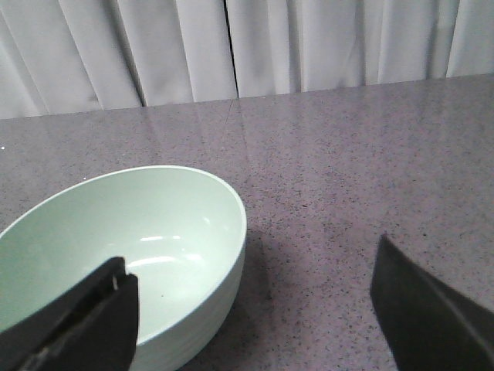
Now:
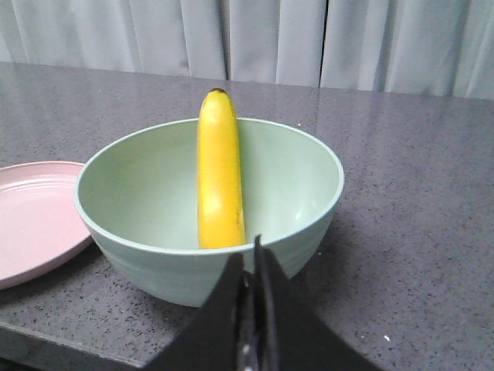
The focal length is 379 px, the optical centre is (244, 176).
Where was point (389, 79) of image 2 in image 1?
[304, 79]
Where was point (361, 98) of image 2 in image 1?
[281, 104]
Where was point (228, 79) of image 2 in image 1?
[144, 106]
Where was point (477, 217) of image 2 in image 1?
[404, 222]
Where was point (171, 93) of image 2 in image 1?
[84, 135]
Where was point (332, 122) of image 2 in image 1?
[255, 138]
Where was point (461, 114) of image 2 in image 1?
[376, 103]
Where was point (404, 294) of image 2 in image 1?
[346, 334]
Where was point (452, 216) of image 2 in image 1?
[381, 226]
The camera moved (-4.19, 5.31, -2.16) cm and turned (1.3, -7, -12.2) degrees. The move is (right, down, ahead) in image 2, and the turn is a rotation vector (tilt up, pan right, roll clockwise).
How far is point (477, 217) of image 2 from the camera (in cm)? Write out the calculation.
Same point in image 1: (404, 222)
Lens distortion: small
Corrected for the turn = (404, 222) rotated by (-1.3, 7, 12.2) degrees = (447, 274)
Parallax in y = 274 - 217 = 57 px
Pixels from centre = 274 - 176 = 98 px
Depth = (focal length * move down - pixels from centre * move ahead) / parallax = (379 * 5.31 - 98 * (-2.16)) / 57 = (2012.49 - (-211.68)) / 57 = 2224.17 / 57 = 39.0 cm
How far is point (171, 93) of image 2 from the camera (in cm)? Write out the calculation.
Same point in image 1: (84, 135)
Lens distortion: small
Corrected for the turn = (84, 135) rotated by (-1.3, 7, 12.2) degrees = (147, 118)
Parallax in y = 118 - 93 = 25 px
Pixels from centre = 118 - 176 = -58 px
Depth = (focal length * move down - pixels from centre * move ahead) / parallax = (379 * 5.31 - (-58) * (-2.16)) / 25 = (2012.49 - 125.28) / 25 = 1887.21 / 25 = 75.5 cm
